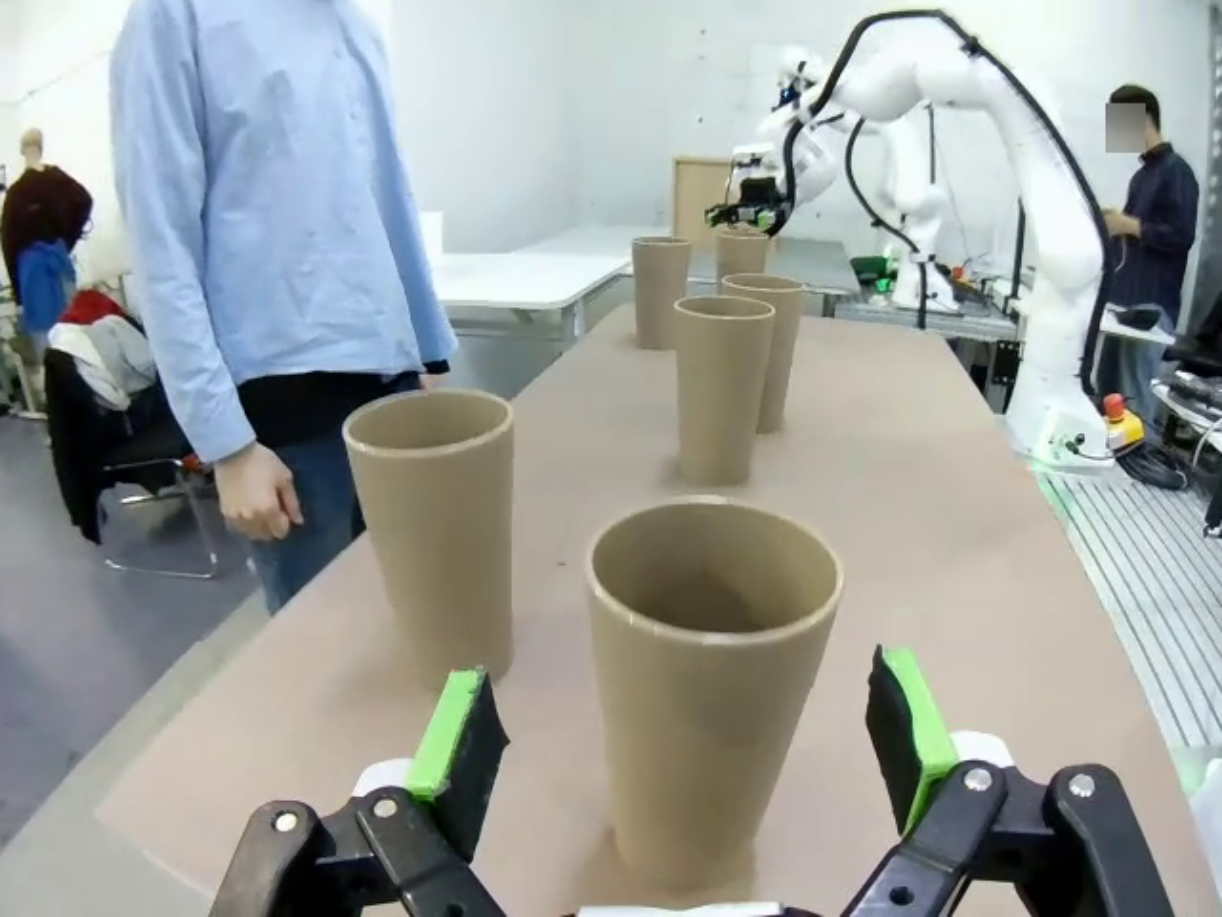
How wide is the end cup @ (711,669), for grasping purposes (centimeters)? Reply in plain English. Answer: Edge to edge, the end cup @ (711,669) spans 7.1 centimeters.
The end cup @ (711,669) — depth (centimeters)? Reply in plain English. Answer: From the viewpoint of this photo, the end cup @ (711,669) is 19.4 centimeters away.
